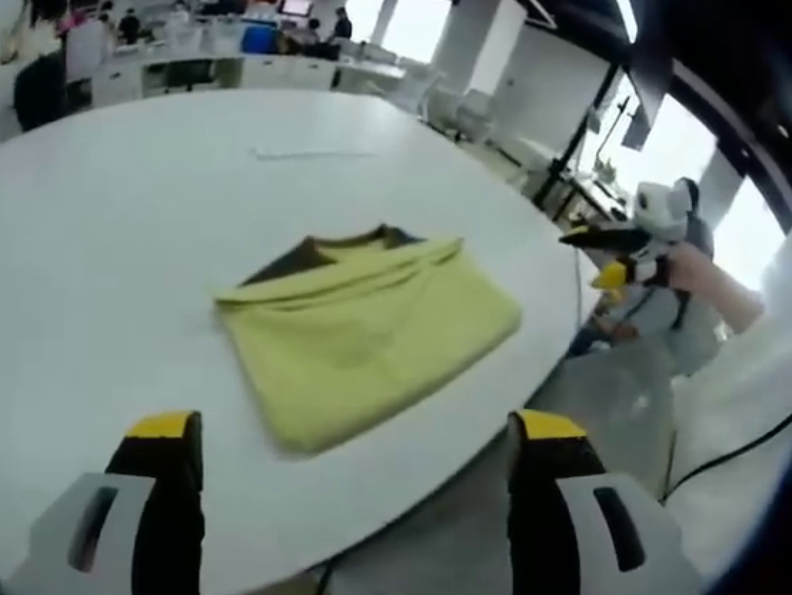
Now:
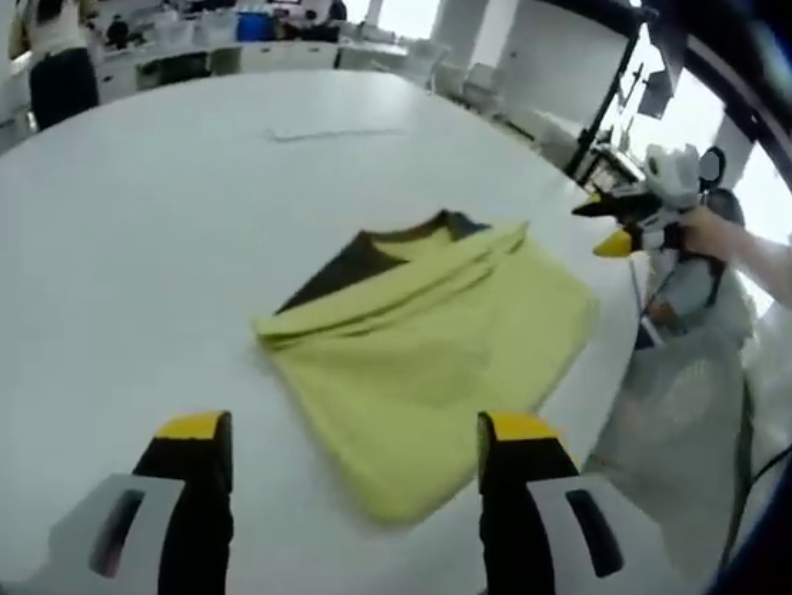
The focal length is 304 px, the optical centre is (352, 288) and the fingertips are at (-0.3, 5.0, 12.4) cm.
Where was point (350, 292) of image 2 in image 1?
[290, 279]
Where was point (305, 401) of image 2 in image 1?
[241, 350]
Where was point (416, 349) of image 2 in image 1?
[332, 326]
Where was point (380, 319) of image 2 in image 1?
[309, 301]
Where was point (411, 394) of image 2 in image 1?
[321, 357]
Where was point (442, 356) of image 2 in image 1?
[352, 334]
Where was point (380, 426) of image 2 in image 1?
[293, 375]
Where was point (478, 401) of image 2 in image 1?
[374, 370]
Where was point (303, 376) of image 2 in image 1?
[243, 333]
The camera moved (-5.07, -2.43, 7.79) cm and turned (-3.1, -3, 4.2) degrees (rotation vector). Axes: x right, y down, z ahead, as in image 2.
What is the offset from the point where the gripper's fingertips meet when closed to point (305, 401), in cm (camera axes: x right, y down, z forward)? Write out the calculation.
Match in image 1: (241, 350)
Lens distortion: small
Without the rotation = (241, 350) rotated by (3.1, 3, -4.2) degrees = (264, 339)
Parallax in y = 339 - 401 = -62 px
Pixels from centre = 339 - 288 = 51 px
Depth = (focal length * move down - pixels from centre * move ahead) / parallax = (304 * (-2.43) - 51 * 7.79) / (-62) = (-738.72 - 397.29) / (-62) = -1136.01 / (-62) = 18.3 cm
Right of the camera ~ -3.0 cm
Down from the camera ~ 7.3 cm
From the fingertips = (right, down, depth) - fingertips = (-3.0, 7.3, 18.3) - (-0.3, 5.0, 12.4) = (-2.7, 2.3, 5.9) cm
Between the fingers? no
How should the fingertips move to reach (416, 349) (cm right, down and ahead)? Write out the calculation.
Match in image 1: (332, 326)
Lens distortion: small
Without the rotation = (332, 326) rotated by (3.1, 3, -4.2) degrees = (350, 310)
Parallax in x = 350 - 416 = -66 px
Pixels from centre = 350 - 352 = -2 px
Depth = (focal length * move right - pixels from centre * move ahead) / parallax = (304 * (-5.07) - (-2) * 7.79) / (-66) = (-1541.28 - (-15.58)) / (-66) = -1525.7 / (-66) = 23.1 cm
Right of the camera ~ 5.0 cm
Down from the camera ~ 4.8 cm
From the fingertips = (right, down, depth) - fingertips = (5.0, 4.8, 23.1) - (-0.3, 5.0, 12.4) = (5.3, -0.2, 10.7) cm
Between the fingers? no
